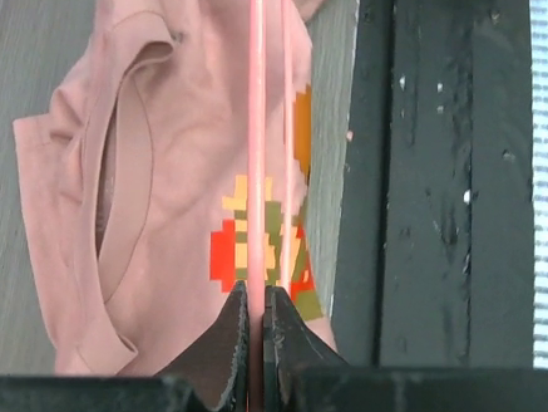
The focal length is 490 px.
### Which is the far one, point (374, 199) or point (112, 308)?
Point (374, 199)

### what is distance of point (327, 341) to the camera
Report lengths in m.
Around 0.306 metres

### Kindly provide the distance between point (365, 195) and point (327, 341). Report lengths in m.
Around 0.116 metres

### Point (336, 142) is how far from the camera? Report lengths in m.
Around 0.368 metres

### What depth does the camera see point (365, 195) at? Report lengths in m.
Around 0.367 metres

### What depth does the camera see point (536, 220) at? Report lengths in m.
Around 0.347 metres

